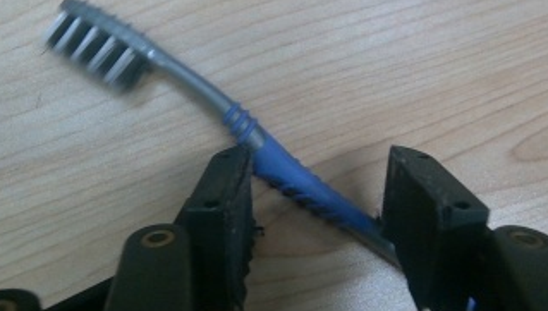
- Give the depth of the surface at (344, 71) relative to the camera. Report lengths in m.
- ~0.121 metres
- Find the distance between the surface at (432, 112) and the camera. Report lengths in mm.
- ~121 millimetres
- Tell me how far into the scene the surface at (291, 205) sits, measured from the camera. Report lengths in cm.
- ~11.3 centimetres
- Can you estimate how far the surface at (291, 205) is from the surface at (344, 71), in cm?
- ~4.6 centimetres
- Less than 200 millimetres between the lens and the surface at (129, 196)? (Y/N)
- Y
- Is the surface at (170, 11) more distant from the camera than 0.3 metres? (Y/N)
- N
